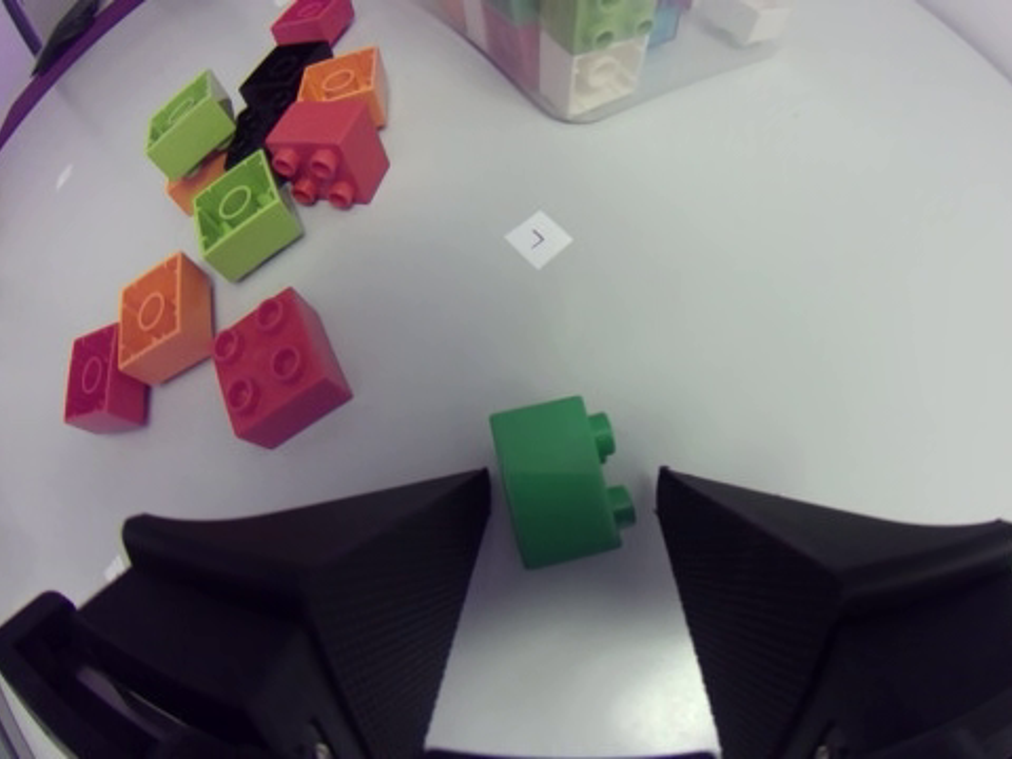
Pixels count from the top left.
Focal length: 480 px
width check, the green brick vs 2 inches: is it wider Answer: nope
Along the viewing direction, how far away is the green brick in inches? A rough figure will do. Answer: 4 inches
